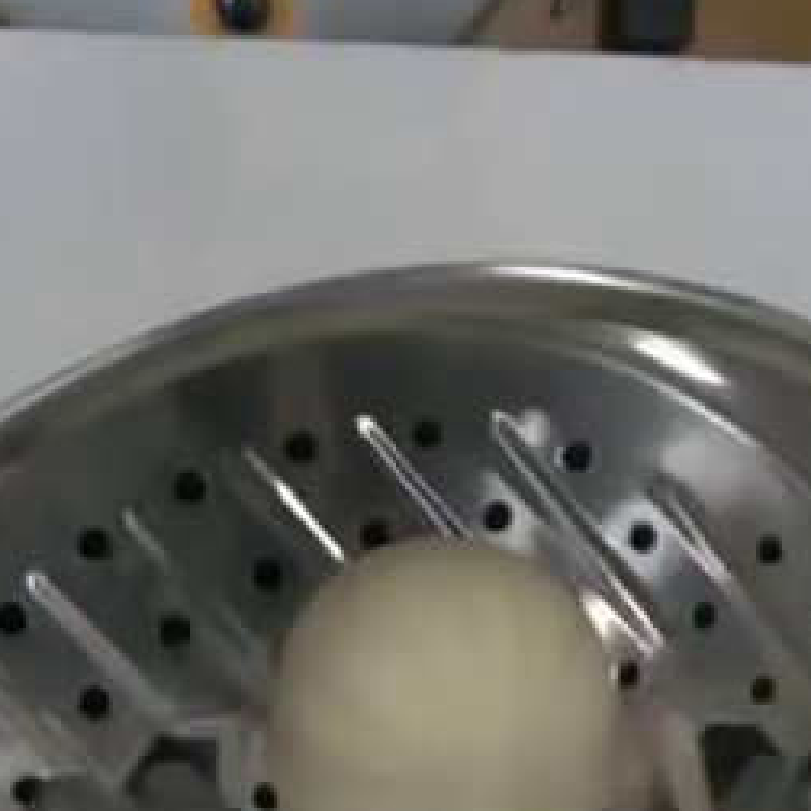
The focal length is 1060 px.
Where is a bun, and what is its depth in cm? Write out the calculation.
Location: (439, 687)
Opposite edges: (273, 689), (614, 683)
Size in the image = sqrt((614 - 273)^2 + (689 - 683)^2) = 341 px
Real size ≈ 7.8 cm
Distance from the camera = focal length * real size / size in the image = 1060 * 7.8 / 341 = 24.2 cm
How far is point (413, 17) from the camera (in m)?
0.868
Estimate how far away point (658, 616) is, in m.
0.246
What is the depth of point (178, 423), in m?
0.218
